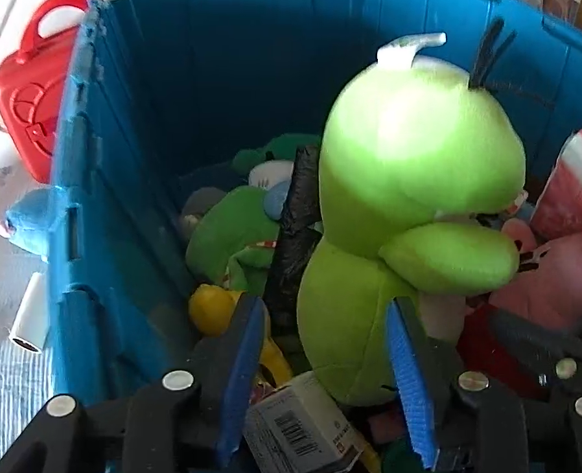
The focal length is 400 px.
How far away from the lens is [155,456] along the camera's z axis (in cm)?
6.0

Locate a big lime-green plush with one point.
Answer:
(407, 220)

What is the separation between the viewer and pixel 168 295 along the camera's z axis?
0.747ft

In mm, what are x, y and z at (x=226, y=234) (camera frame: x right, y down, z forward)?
(-55, -1, 338)

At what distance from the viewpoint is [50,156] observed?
55.4 centimetres

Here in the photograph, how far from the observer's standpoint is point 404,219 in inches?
7.38

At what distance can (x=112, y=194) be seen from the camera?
0.198 meters

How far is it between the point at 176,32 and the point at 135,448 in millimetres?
493

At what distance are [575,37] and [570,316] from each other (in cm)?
23.3

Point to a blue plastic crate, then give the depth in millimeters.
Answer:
(220, 52), 479 millimeters

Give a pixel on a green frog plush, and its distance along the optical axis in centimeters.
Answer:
(232, 233), 33.7 centimeters

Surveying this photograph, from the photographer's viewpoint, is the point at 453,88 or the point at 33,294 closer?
the point at 453,88

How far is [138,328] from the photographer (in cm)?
15.1

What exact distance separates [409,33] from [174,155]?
1.196 feet

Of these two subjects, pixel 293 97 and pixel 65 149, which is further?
pixel 293 97

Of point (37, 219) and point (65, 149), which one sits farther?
point (37, 219)

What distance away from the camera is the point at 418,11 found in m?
0.411

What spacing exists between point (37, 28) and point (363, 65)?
1.688ft

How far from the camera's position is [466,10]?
343 millimetres

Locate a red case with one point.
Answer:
(32, 103)

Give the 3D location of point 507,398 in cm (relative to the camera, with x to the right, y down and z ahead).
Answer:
(4.4, 3.5, 7.0)
